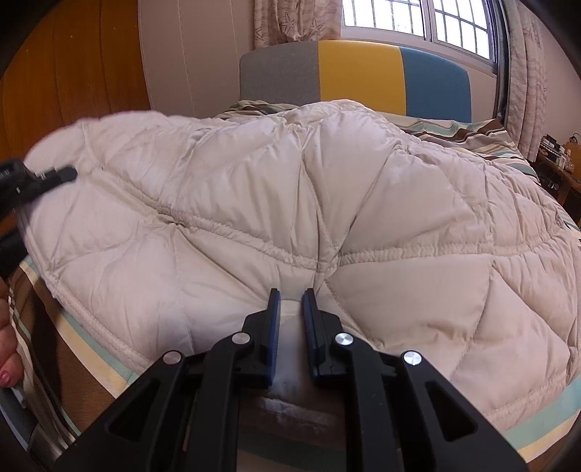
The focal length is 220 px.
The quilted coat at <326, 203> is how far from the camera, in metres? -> 0.127 metres
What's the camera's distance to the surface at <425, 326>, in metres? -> 0.087 metres
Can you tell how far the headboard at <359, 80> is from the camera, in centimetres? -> 73.5 centimetres
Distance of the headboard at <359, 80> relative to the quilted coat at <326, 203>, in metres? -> 0.944 metres
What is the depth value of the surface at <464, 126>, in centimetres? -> 65.3 centimetres
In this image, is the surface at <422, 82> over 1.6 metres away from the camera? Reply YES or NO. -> NO
